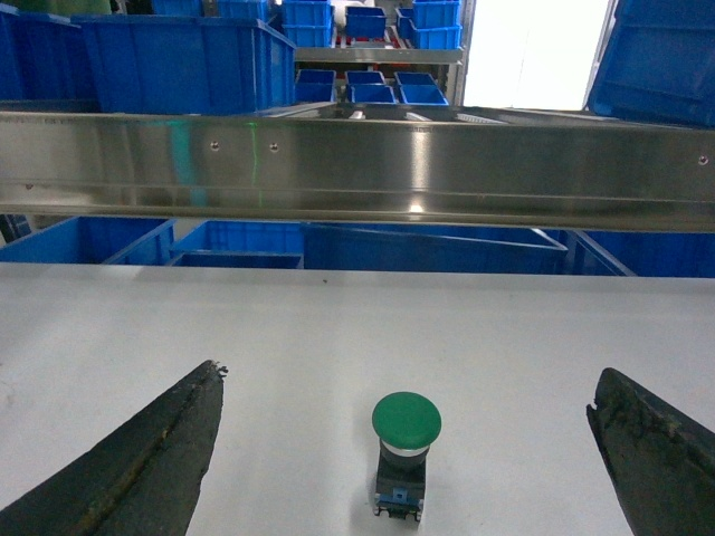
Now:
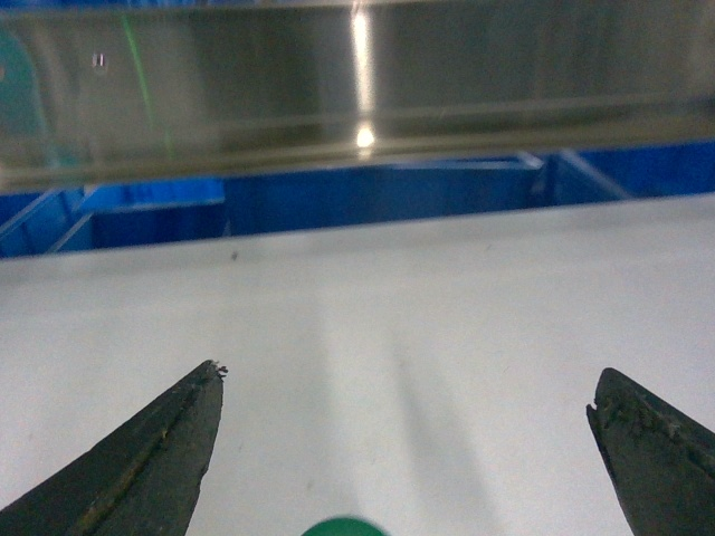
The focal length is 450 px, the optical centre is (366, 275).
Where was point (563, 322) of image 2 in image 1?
[559, 349]
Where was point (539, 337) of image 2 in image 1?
[539, 356]
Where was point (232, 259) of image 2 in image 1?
[324, 283]
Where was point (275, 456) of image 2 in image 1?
[349, 405]
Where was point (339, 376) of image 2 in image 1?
[394, 365]
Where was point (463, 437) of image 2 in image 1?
[477, 408]
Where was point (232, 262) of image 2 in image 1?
[323, 285]
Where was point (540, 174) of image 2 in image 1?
[566, 255]
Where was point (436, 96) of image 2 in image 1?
[477, 185]
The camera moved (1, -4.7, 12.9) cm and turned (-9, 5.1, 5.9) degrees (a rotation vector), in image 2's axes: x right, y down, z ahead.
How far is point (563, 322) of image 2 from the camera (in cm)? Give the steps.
Match in image 1: (559, 349)
Lens distortion: small
Without the rotation = (559, 349) rotated by (9, -5.1, -5.9) degrees = (514, 259)
Parallax in y = 259 - 322 = -63 px
Pixels from centre = 259 - 275 = -16 px
Depth = (focal length · move down - pixels from centre · move ahead) / parallax = (450 · (-4.7) - (-16) · 12.9) / (-63) = (-2115 - (-206.4)) / (-63) = -1908.6 / (-63) = 30.3 cm
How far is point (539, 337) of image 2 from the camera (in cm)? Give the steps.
Match in image 1: (539, 356)
Lens distortion: small
Without the rotation = (539, 356) rotated by (9, -5.1, -5.9) degrees = (496, 268)
Parallax in y = 268 - 337 = -69 px
Pixels from centre = 268 - 275 = -7 px
Depth = (focal length · move down - pixels from centre · move ahead) / parallax = (450 · (-4.7) - (-7) · 12.9) / (-69) = (-2115 - (-90.3)) / (-69) = -2024.7 / (-69) = 29.3 cm
